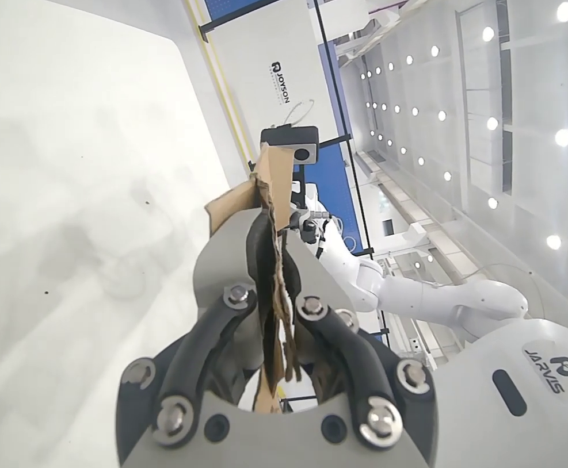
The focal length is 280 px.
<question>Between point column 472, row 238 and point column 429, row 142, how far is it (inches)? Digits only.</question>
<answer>96.2</answer>
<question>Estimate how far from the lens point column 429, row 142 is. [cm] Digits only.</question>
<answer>650.8</answer>
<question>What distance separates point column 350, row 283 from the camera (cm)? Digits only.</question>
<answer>57.6</answer>
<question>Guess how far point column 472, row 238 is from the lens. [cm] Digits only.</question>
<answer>580.4</answer>
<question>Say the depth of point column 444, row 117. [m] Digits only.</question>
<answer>5.804</answer>
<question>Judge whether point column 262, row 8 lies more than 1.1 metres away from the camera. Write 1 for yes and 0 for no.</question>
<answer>1</answer>
